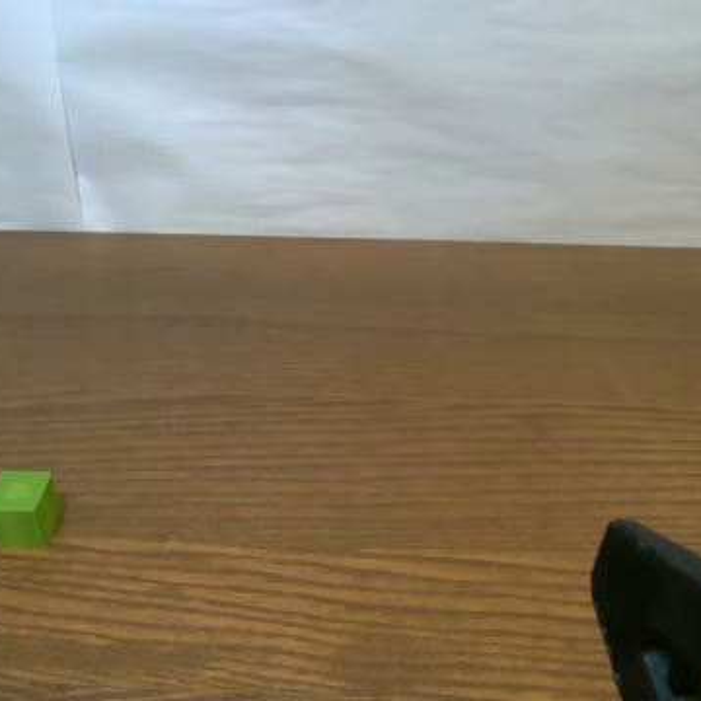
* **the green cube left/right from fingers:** Left: 5 inches.
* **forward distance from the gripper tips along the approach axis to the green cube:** 6 inches.
